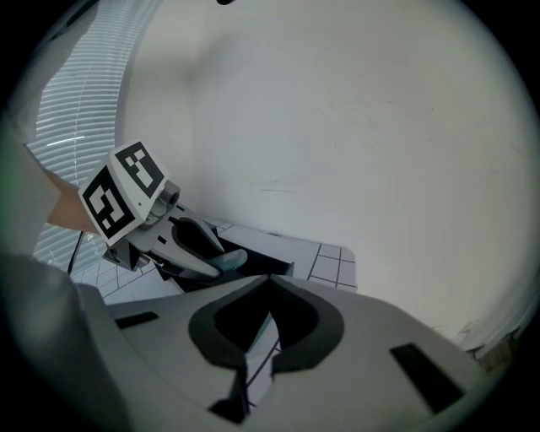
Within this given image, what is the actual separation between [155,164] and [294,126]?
27.7 centimetres

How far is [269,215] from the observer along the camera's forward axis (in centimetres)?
36.4

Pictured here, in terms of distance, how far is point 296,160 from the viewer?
0.921ft

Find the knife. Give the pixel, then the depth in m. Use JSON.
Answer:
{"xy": [228, 260], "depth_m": 0.168}

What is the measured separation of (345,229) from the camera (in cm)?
26.9

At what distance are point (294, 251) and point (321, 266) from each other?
0.070m

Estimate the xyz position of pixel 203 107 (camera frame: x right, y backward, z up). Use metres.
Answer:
(-0.252, -0.363, 0.404)

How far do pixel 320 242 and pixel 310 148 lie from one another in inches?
8.98

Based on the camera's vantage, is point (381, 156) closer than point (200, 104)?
Yes

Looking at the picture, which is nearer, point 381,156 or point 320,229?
point 381,156

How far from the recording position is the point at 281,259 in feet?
0.875

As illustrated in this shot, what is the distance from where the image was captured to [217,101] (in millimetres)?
329

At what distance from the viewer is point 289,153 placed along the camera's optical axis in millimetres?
282

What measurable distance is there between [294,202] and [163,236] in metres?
0.272

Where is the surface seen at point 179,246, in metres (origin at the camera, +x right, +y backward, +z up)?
(-0.106, -0.127, -0.037)

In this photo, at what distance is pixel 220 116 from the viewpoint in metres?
0.342

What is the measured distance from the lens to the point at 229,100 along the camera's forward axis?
1.010 ft
